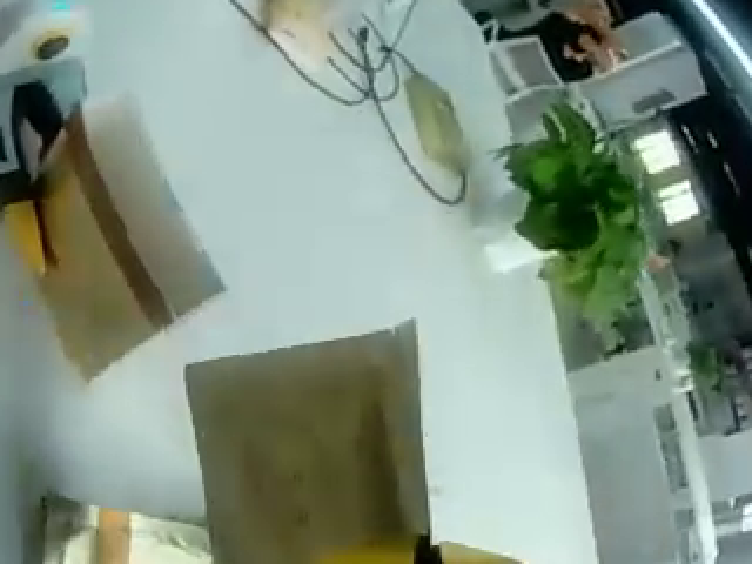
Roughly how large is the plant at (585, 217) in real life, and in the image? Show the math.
Actual span ≈ 30.4 cm
Endpoints: (518, 146), (637, 272)
Span in the image = √((637 − 518)² + (272 − 146)²) = 173 px
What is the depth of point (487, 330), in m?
0.857
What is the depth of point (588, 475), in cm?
109.0
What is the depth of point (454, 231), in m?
0.880
